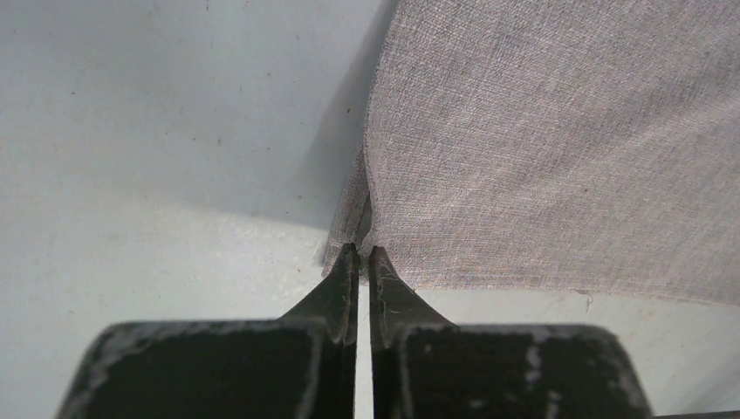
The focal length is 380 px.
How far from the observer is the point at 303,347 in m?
0.03

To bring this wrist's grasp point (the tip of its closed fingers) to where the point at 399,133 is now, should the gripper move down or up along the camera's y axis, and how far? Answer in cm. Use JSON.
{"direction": "up", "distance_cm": 4.6}

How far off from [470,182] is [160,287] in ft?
0.43

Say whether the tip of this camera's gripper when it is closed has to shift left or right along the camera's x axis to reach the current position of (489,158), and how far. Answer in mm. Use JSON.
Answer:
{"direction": "right", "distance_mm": 49}

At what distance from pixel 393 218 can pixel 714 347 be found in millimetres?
402

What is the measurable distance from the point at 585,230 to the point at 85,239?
22.3 cm

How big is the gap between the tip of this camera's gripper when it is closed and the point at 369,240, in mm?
7

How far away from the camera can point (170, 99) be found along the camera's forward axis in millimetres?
113

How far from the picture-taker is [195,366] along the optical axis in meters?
0.03

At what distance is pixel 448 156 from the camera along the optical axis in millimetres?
146

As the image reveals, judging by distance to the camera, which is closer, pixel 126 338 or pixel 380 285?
pixel 126 338

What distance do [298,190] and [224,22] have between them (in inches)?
2.36

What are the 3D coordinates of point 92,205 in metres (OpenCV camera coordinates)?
(-0.093, -0.002, 0.123)

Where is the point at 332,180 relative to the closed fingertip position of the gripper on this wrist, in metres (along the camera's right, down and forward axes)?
(-0.014, -0.030, -0.006)

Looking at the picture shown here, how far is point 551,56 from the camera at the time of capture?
0.14 meters

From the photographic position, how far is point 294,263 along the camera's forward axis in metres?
0.16

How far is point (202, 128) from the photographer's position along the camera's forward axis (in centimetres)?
12.0

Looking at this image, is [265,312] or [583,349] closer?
[583,349]

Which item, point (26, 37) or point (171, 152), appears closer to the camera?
point (26, 37)

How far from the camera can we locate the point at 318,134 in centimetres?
13.2

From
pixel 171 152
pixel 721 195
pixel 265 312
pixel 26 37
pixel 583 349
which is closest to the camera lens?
pixel 583 349

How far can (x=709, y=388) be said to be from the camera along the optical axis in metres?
0.42

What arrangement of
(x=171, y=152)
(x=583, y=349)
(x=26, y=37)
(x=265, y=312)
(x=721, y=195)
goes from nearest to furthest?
(x=583, y=349) → (x=26, y=37) → (x=171, y=152) → (x=265, y=312) → (x=721, y=195)

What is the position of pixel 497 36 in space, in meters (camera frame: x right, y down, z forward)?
(0.043, -0.060, 0.128)

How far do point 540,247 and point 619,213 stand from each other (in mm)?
48

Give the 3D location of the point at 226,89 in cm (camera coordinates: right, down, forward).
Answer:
(-4.5, -3.8, 11.6)
